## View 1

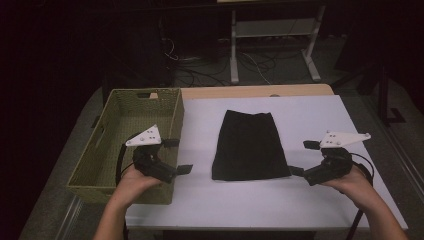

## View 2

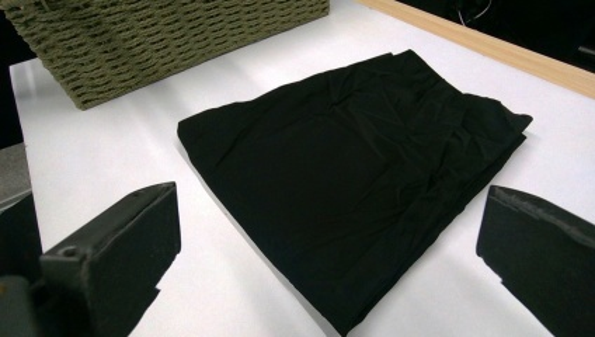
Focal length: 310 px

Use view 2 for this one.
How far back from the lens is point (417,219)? Approx. 22.0 centimetres
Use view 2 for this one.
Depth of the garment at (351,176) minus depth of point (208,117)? Approx. -5.8 centimetres
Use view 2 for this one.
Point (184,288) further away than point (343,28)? No
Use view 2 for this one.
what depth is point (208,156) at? Approx. 27.5 centimetres
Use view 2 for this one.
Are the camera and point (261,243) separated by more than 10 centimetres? Yes
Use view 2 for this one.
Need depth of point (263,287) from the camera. Approx. 21.0 centimetres
